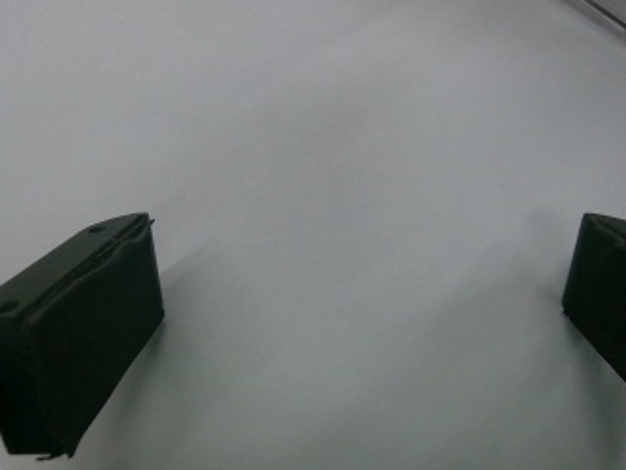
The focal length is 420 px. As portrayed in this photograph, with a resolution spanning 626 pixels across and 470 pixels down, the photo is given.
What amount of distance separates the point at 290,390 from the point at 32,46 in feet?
0.468

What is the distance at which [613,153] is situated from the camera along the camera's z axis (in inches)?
4.86

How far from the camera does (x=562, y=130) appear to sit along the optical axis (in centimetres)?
12.7

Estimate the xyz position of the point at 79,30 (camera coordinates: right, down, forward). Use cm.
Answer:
(-8.0, -7.1, 14.9)

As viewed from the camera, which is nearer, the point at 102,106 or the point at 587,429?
the point at 587,429

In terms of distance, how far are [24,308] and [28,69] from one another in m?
0.116

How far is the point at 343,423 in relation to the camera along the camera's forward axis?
102 mm

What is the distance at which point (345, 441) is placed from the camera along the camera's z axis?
3.96 inches

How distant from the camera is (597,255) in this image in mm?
85

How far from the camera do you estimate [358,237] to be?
0.118 metres

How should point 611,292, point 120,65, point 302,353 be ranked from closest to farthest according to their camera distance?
point 611,292 < point 302,353 < point 120,65

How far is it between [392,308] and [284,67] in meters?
0.085

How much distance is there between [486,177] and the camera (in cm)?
10.8

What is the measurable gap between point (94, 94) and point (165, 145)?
0.032 metres

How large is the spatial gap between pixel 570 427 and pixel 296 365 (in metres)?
0.062

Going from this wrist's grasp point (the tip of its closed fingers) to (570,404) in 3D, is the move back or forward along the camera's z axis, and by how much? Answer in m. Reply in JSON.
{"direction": "back", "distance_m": 0.025}

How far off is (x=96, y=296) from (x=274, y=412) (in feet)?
0.168

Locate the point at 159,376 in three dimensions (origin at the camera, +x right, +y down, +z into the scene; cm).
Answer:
(-3.2, 2.9, 8.9)

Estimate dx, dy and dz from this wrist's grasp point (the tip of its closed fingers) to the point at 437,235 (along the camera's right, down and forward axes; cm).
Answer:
(1.9, -0.6, 0.6)

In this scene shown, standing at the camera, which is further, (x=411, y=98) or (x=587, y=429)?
(x=411, y=98)

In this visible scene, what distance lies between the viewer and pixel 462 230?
114 mm

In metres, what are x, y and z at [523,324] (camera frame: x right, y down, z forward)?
(0.047, 0.020, 0.093)

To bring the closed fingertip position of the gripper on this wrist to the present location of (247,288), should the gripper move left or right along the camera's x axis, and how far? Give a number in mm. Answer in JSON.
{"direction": "left", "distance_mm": 34}

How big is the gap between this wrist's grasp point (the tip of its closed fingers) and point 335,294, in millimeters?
14

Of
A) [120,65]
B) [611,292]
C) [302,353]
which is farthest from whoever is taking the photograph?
[120,65]

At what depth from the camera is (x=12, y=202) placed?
126 mm

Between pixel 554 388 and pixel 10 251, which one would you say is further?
pixel 10 251
